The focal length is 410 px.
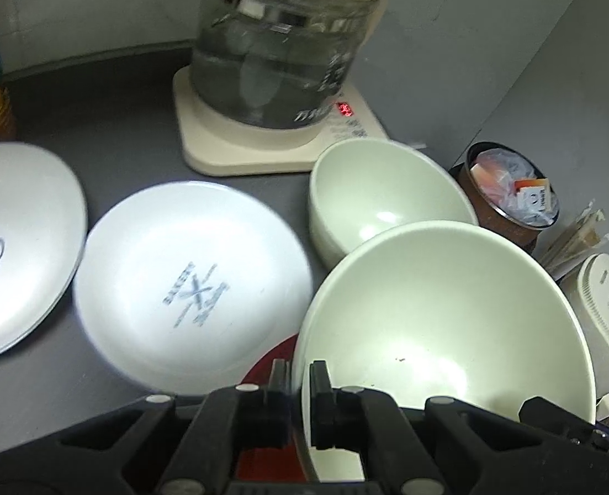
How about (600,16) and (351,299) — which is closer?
(351,299)

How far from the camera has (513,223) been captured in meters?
0.69

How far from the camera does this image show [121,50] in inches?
14.80

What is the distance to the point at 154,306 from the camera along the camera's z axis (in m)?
0.28

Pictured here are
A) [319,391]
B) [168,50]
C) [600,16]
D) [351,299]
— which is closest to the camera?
[319,391]

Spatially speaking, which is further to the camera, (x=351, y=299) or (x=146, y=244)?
(x=146, y=244)

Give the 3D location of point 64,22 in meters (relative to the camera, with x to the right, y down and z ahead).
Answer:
(-0.236, -0.228, 0.313)

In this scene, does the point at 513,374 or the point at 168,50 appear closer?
the point at 513,374

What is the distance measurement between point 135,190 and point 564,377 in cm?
34.6

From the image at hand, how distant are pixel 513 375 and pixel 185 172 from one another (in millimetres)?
314

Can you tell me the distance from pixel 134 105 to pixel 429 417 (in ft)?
1.37

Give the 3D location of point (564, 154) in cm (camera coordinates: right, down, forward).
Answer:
(58.0, -21.5, 77.4)

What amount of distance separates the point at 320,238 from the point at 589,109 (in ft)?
2.51

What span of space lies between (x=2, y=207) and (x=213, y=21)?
0.23 m

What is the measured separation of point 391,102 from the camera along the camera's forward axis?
704mm

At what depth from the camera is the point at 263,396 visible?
10.5cm

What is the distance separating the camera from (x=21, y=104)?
1.102 ft

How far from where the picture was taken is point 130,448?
67 mm

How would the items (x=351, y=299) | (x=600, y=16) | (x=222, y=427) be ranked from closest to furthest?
(x=222, y=427), (x=351, y=299), (x=600, y=16)

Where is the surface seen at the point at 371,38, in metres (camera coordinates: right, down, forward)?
(0.097, -0.307, 0.543)

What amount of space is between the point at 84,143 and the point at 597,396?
0.75 meters

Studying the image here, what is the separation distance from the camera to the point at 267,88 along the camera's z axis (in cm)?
31.7

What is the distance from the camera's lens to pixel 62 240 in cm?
27.0
